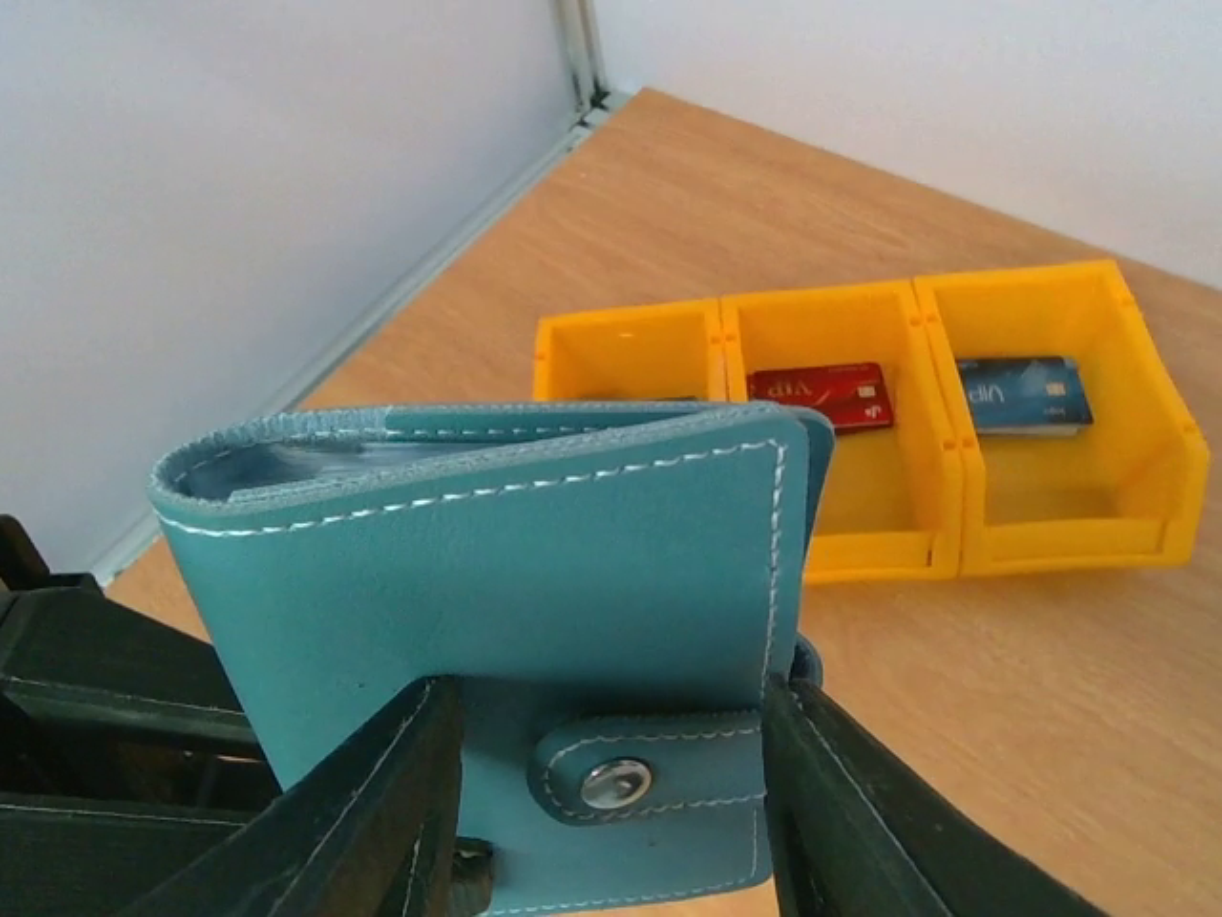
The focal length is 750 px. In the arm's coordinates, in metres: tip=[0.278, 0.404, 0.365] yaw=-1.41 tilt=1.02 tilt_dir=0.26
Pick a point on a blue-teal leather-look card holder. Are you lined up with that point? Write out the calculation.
Blue-teal leather-look card holder: at (592, 562)
Spot straight below the gripper: (610, 719)
Offset right in the image ≈ 0.002 m
Offset up in the image ≈ 0.012 m
Image right, in the arm's axes = (cos(yaw), sin(yaw)) = (cos(-1.41), sin(-1.41)) = (0.160, -0.987)
Image up, in the arm's axes = (-sin(yaw), cos(yaw)) = (0.987, 0.160)
Move = offset right × image right + offset up × image up = 0.002 × (0.160, -0.987) + 0.012 × (0.987, 0.160) = (0.012, 0.000) m
Target = tip + move = (0.278, 0.404) + (0.012, 0.000) = (0.290, 0.404) m
Length of the move = √(0.012² + 0.000²) = 0.012 m
Lined up (within 0.02 m)? 0.012 < 0.02, so yes
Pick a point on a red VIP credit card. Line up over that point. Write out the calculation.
Red VIP credit card: at (846, 392)
Spot straight below the gripper: (610, 719)
Offset right in the image ≈ 0.108 m
Offset up in the image ≈ 0.283 m
Image right, in the arm's axes = (cos(yaw), sin(yaw)) = (cos(-1.41), sin(-1.41)) = (0.160, -0.987)
Image up, in the arm's axes = (-sin(yaw), cos(yaw)) = (0.987, 0.160)
Move = offset right × image right + offset up × image up = 0.108 × (0.160, -0.987) + 0.283 × (0.987, 0.160) = (0.297, -0.061) m
Target = tip + move = (0.278, 0.404) + (0.297, -0.061) = (0.575, 0.343) m
Length of the move = √(0.297² + (-0.061)²) = 0.303 m
Lined up to begin with (within 0.02 m)? 0.303 ≥ 0.02, so no
